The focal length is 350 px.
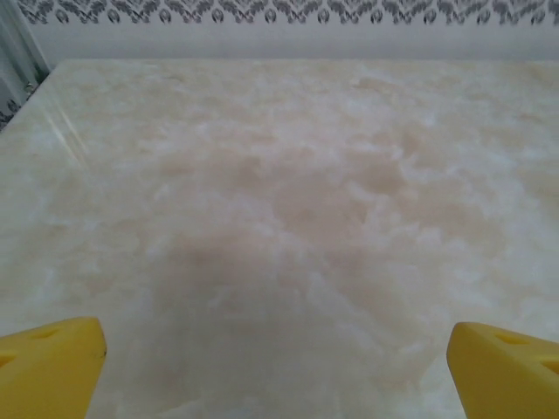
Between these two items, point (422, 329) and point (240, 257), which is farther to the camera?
point (240, 257)

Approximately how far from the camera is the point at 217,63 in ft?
1.33

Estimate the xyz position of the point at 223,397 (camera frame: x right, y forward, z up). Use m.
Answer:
(-0.027, 0.181, -0.098)

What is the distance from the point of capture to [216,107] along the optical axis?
0.35m

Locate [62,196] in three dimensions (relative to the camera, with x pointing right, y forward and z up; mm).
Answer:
(-170, 274, 12)

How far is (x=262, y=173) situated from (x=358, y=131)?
0.10 metres

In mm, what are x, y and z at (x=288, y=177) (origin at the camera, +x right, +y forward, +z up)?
(12, 284, 29)

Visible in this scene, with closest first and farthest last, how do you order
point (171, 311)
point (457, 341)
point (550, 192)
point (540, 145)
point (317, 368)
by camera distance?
point (457, 341) → point (317, 368) → point (171, 311) → point (550, 192) → point (540, 145)

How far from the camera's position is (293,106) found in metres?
0.35

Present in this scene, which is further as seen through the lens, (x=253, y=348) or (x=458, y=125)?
(x=458, y=125)

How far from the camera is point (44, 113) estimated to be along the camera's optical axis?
1.135 ft

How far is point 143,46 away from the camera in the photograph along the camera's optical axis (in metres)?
0.41

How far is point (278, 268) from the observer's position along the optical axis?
230mm

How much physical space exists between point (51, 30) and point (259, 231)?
37.6 centimetres

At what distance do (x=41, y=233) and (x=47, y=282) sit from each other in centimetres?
4.5

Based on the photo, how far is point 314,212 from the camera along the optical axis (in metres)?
0.26

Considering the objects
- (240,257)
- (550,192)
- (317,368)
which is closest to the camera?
(317,368)

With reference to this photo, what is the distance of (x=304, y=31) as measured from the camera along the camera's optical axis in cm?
39.8

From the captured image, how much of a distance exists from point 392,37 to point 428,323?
33.8cm

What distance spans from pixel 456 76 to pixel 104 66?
1.332 feet

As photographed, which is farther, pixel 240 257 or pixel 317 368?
pixel 240 257

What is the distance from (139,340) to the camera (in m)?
0.20

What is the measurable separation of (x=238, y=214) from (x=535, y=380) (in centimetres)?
21.2
